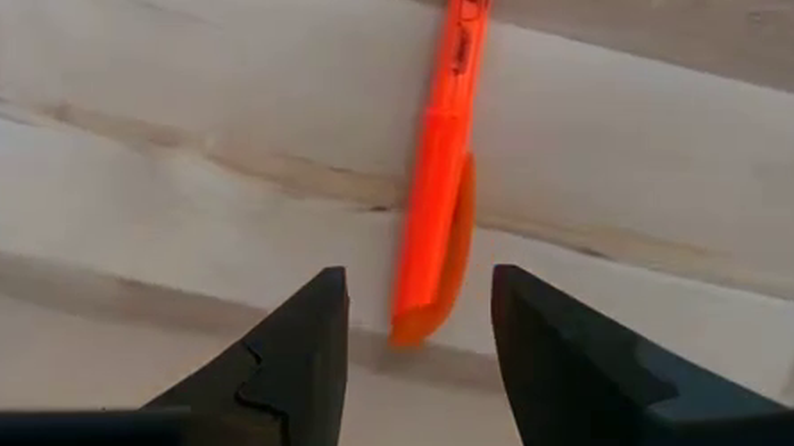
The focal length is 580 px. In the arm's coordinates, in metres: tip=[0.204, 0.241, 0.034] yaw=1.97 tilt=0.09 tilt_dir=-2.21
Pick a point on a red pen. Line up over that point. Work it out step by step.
Red pen: at (443, 118)
Going straight down, the gripper lands at: (421, 219)
Gap right in the image: about 0.005 m
Gap up in the image: about 0.026 m
Image right, in the arm's axes = (cos(yaw), sin(yaw)) = (cos(1.97), sin(1.97)) = (-0.389, 0.921)
Image up, in the arm's axes = (-sin(yaw), cos(yaw)) = (-0.921, -0.389)
Move = gap right * image right + gap up * image up = 0.005 * (-0.389, 0.921) + 0.026 * (-0.921, -0.389) = (-0.026, -0.006) m
Target = tip + move = (0.204, 0.241) + (-0.026, -0.006) = (0.178, 0.235) m
Distance to move = sqrt((-0.026)^2 + (-0.006)^2) = 0.027 m
Already lined up (within 0.02 m)? 0.027 >= 0.02, so no
